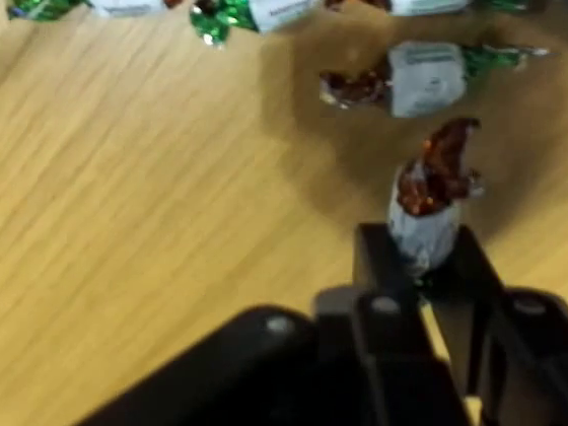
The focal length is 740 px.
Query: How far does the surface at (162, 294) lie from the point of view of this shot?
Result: 26.1 cm
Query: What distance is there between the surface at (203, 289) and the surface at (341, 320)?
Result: 13.4 cm
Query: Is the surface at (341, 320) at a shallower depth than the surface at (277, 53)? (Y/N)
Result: Y
